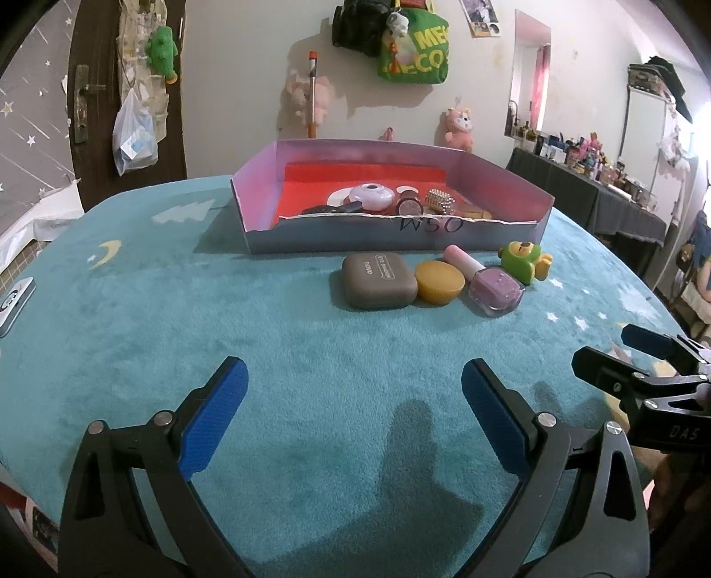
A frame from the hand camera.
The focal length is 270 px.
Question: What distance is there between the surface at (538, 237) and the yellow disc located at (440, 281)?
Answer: About 16.8 centimeters

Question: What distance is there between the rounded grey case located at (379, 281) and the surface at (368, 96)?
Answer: About 128.0 centimeters

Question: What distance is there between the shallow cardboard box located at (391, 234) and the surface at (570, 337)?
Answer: About 17.2 centimeters

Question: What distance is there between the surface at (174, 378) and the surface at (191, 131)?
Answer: About 145.6 centimeters

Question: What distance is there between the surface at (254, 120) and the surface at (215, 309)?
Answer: About 129.4 centimeters

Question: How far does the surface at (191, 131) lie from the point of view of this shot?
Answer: About 106.7 centimeters

